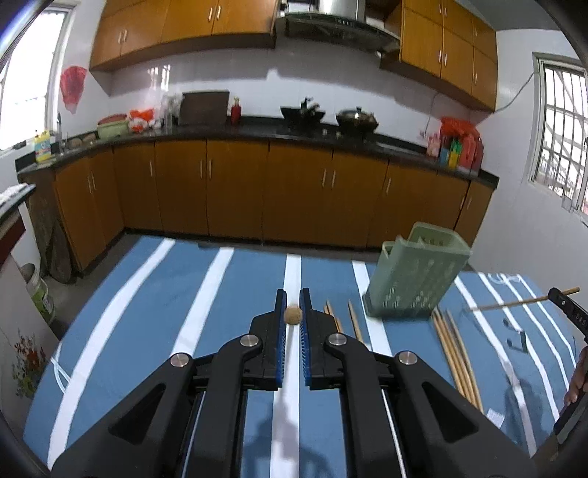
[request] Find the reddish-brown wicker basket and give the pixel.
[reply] No reddish-brown wicker basket in view, so I can't say.
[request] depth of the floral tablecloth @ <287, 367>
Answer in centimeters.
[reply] I don't see any floral tablecloth in this image.
[request] Tell me how far it is between the spot at <382, 92> and the spot at <443, 225>. Answer in centimeters.
[reply] Around 124cm.
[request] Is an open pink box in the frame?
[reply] No.
[request] what depth is the green holder at
Answer in centimeters.
[reply] Around 29cm.
[request] Find the blue striped tablecloth and give the pixel.
[reply] <147, 313>
